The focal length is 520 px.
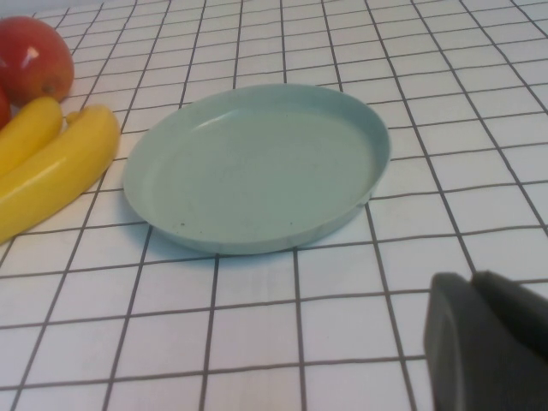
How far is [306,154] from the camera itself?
0.401m

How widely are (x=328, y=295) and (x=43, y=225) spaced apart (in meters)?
0.221

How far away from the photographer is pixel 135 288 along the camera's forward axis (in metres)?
0.326

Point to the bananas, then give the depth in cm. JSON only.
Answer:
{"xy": [60, 171], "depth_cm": 37.6}

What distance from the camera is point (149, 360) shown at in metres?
0.284

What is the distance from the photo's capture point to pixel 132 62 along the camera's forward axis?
0.584m

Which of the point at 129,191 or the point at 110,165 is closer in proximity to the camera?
the point at 129,191

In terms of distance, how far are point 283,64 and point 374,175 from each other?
21.7cm

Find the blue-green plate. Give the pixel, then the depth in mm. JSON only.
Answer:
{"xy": [258, 166], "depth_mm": 397}

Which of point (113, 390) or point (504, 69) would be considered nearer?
point (113, 390)

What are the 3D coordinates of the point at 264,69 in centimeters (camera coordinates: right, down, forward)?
(-0.8, -14.9, 52.7)

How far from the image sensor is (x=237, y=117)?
17.72 inches

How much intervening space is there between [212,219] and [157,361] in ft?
0.362

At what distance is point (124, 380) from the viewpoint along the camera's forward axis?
0.906 feet

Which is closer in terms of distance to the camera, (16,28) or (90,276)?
(90,276)

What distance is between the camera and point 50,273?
1.136ft

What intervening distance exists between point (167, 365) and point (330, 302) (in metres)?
0.096

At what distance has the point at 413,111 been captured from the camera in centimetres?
43.5

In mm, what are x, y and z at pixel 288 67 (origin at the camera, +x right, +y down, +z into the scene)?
(16, -151, 525)
